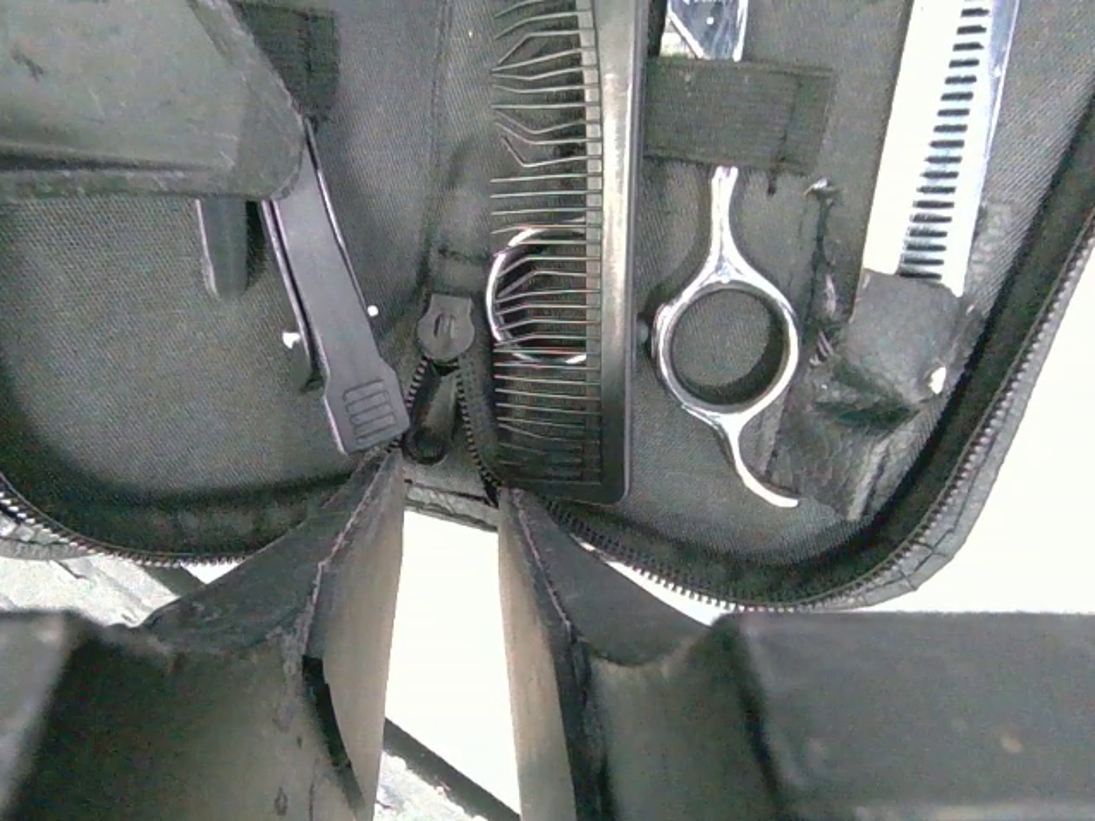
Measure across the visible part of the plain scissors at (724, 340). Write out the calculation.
Actual span: about 4.7 cm
Opposite edges: (723, 446), (726, 166)
Span in pixels = sqrt((726 - 723)^2 + (446 - 166)^2) = 280 px
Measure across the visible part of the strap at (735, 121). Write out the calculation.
Actual span: about 1.6 cm
Opposite edges: (731, 166), (741, 62)
Span in pixels = sqrt((741 - 731)^2 + (166 - 62)^2) = 104 px
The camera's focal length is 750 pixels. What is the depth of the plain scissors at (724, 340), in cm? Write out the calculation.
Depth = focal length * actual span / span in pixels = 750 * 4.7 / 280 = 12.6 cm
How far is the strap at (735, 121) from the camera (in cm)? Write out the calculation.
Depth = focal length * actual span / span in pixels = 750 * 1.6 / 104 = 11.5 cm
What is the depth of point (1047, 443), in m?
0.132
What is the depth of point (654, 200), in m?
0.124
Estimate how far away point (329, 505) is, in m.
0.127
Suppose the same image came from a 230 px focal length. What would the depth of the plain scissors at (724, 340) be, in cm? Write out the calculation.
Depth = focal length * actual span / span in pixels = 230 * 4.7 / 280 = 3.9 cm
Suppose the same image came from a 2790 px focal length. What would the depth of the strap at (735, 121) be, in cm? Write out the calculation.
Depth = focal length * actual span / span in pixels = 2790 * 1.6 / 104 = 42.9 cm
